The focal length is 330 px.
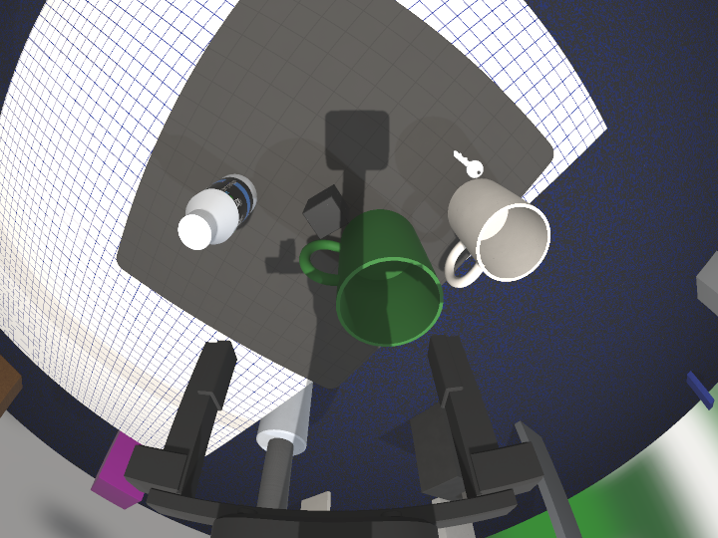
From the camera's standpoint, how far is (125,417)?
0.525 meters

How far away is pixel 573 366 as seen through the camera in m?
1.487

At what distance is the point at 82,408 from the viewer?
5.487 ft

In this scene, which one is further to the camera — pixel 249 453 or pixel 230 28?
pixel 249 453

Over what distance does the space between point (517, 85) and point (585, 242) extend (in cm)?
116.9

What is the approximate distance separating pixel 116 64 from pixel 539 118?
0.470m

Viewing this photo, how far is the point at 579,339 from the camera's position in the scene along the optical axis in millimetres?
1392

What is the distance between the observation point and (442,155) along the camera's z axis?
1.018ft

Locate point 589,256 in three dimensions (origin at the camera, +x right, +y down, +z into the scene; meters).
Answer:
(0.995, -0.054, 1.168)

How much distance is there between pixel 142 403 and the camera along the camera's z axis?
0.494 metres

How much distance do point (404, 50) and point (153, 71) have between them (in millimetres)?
260

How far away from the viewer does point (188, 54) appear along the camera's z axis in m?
0.249

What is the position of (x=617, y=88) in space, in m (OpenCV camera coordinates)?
(0.983, -0.687, 0.831)

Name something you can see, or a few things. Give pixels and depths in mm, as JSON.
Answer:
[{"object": "key", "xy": [470, 165], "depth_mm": 312}, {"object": "mug", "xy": [380, 288], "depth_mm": 355}, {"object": "block", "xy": [326, 211], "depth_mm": 287}, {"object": "bottle", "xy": [217, 211], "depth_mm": 246}]

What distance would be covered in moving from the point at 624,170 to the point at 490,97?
1.208 m

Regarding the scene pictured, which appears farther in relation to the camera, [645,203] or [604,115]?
[645,203]

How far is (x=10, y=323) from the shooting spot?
0.411 metres

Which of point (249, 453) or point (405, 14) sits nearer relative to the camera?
point (405, 14)
